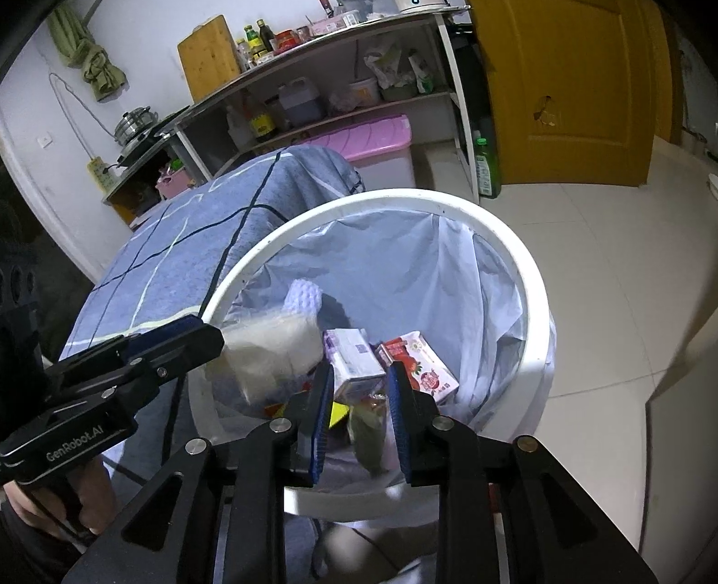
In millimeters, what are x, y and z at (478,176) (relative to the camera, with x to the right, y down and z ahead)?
(419, -409, 867)

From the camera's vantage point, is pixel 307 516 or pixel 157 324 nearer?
pixel 307 516

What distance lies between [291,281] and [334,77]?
110.7 centimetres

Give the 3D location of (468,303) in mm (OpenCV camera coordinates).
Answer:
(84, 8, 206)

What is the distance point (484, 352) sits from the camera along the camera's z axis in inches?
7.26

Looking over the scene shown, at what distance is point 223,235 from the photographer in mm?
278

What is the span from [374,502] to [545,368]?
0.09 metres

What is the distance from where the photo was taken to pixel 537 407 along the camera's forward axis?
0.10 m

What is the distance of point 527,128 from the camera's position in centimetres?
75.5

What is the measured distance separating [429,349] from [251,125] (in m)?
1.20

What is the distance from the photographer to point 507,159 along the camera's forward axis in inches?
33.96

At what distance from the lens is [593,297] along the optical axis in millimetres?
561

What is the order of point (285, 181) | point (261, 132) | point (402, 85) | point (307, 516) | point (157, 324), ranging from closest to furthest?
point (307, 516)
point (157, 324)
point (285, 181)
point (402, 85)
point (261, 132)

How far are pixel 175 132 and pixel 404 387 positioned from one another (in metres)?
1.16

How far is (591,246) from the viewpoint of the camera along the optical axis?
652 mm

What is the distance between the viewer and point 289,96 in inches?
35.65

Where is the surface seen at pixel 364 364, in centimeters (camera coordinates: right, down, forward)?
(0.4, 5.3, 20.2)

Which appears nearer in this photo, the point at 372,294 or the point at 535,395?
the point at 535,395

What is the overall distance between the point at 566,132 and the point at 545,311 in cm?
111.5

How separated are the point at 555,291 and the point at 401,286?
1.980 ft

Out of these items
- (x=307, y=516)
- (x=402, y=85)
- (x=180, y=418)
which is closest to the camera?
(x=307, y=516)

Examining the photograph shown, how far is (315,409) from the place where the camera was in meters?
0.08

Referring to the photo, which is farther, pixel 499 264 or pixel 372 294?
pixel 372 294
